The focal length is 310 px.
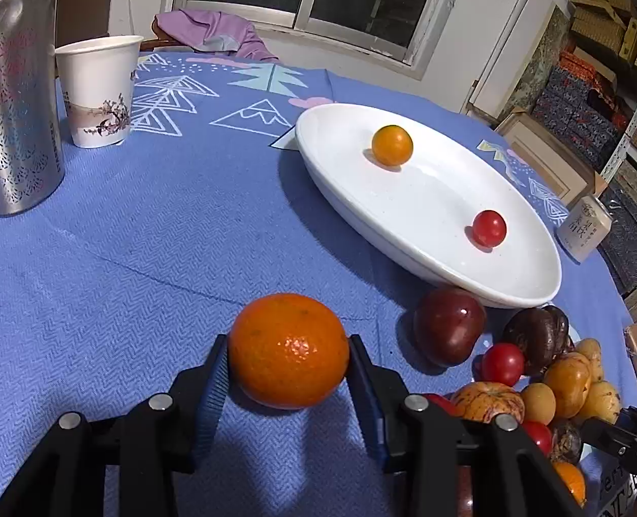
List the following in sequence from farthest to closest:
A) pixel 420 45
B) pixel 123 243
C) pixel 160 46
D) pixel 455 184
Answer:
pixel 420 45
pixel 160 46
pixel 455 184
pixel 123 243

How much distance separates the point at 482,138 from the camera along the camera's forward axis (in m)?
0.528

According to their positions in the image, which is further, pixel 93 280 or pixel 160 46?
pixel 160 46

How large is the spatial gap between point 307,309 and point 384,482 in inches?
3.27

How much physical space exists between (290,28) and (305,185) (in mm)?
1284

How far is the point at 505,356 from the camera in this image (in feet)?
0.479

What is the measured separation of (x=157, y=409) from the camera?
0.066 meters

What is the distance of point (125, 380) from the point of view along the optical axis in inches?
3.88

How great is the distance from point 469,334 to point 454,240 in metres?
0.113

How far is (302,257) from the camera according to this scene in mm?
174

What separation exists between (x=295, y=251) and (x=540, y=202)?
478 mm

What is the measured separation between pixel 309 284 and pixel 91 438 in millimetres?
125

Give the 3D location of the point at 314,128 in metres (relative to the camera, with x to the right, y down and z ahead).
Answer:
(-0.002, -0.104, 0.234)

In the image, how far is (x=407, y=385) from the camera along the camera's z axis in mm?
141

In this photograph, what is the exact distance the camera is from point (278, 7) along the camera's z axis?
1029mm

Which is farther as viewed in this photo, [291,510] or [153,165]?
[153,165]

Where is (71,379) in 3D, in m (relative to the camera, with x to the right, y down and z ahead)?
(-0.097, 0.048, 0.088)

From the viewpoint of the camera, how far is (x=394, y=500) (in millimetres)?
99

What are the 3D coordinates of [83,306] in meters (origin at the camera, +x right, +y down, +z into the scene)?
(-0.106, 0.022, 0.111)

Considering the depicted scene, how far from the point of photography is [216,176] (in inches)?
7.94

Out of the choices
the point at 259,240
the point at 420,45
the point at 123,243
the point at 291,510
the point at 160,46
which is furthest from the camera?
the point at 420,45

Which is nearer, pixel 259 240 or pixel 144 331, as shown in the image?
pixel 144 331

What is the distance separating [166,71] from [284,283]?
1.186 feet
